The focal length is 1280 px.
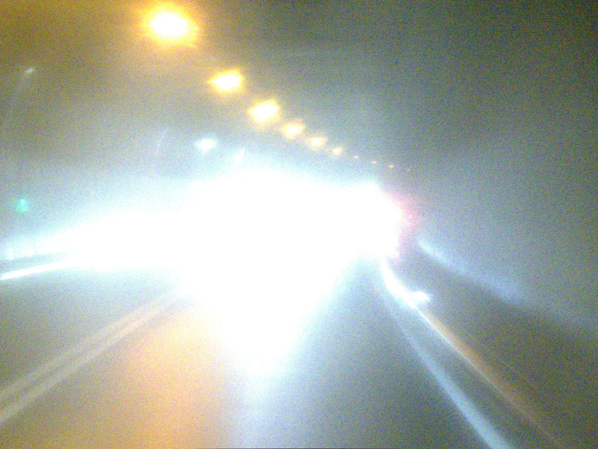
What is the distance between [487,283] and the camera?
2135 centimetres

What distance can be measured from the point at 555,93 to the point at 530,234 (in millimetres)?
2724

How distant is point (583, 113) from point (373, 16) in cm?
1008

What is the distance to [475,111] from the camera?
24706 millimetres

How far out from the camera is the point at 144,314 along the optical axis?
17622 mm

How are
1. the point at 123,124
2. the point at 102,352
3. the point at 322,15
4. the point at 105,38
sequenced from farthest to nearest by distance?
the point at 123,124
the point at 105,38
the point at 322,15
the point at 102,352

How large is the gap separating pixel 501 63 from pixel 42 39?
31.8 ft

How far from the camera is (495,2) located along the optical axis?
17.9m

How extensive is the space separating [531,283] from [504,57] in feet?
12.0

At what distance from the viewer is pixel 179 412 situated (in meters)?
9.37

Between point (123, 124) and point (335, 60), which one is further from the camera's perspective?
point (123, 124)

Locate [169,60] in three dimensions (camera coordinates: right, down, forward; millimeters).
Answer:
(-3172, -3981, 31371)

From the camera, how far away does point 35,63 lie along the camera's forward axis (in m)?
28.5

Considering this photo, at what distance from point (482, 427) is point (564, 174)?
707 cm

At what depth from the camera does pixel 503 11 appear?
18.1 m

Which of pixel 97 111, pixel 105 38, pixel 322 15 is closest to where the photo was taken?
pixel 322 15

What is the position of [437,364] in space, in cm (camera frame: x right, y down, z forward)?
(136, 136, 1256)

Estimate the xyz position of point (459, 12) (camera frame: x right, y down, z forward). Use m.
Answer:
(2.67, -3.49, 21.26)

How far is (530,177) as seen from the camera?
58.8 ft

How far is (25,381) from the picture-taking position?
1087cm

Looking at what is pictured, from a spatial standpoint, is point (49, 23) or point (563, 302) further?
point (49, 23)

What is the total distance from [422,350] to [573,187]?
2.71 metres

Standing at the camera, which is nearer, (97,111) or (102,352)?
(102,352)
